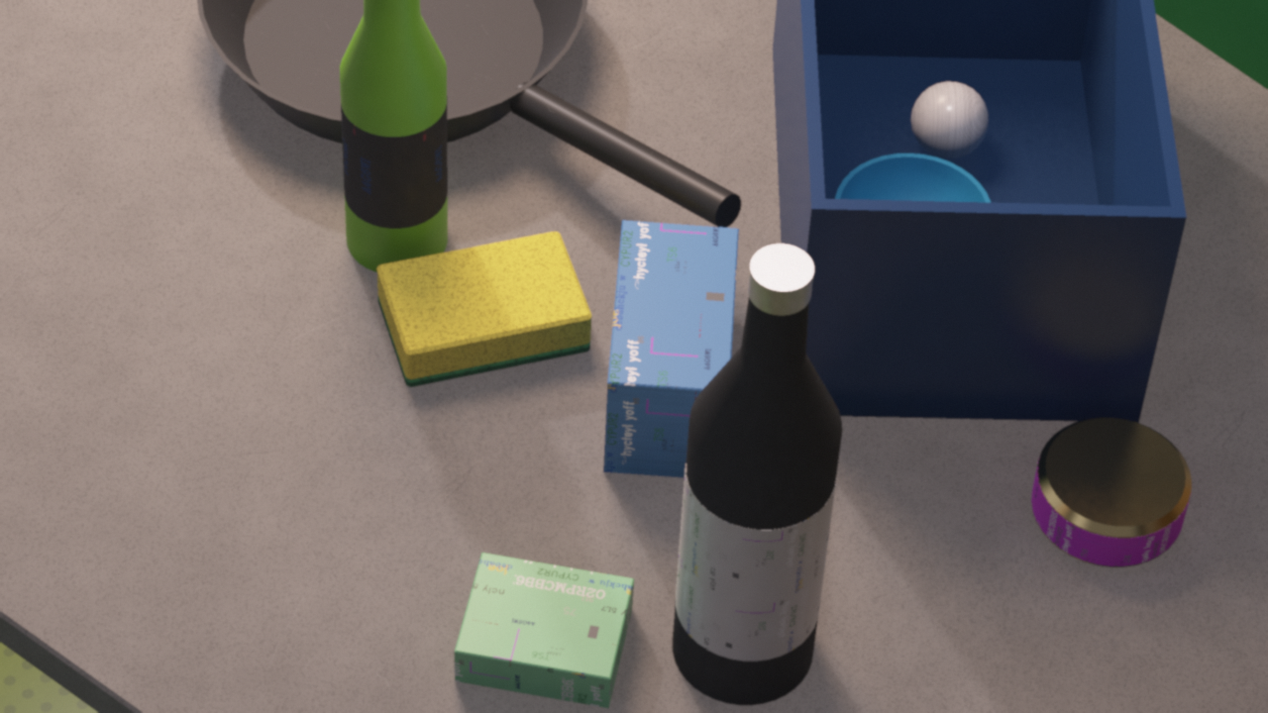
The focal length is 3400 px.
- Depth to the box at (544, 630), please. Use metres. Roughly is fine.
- 1.8 m
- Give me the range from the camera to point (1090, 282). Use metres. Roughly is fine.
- 1.8 m
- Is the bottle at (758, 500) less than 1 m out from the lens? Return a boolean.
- false
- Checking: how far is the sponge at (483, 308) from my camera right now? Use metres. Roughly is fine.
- 1.9 m
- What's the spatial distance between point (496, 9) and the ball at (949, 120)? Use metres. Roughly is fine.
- 0.3 m
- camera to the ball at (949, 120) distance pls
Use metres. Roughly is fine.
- 2.0 m
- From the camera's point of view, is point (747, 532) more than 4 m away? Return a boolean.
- false
